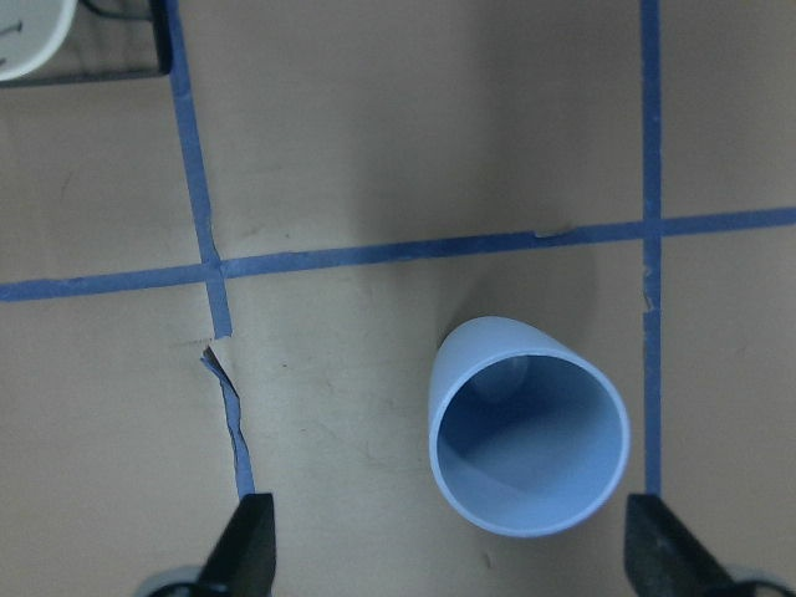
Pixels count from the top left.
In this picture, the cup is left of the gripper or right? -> Right.
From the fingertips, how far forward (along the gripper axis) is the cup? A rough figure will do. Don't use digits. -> One hundred thirty-six millimetres.
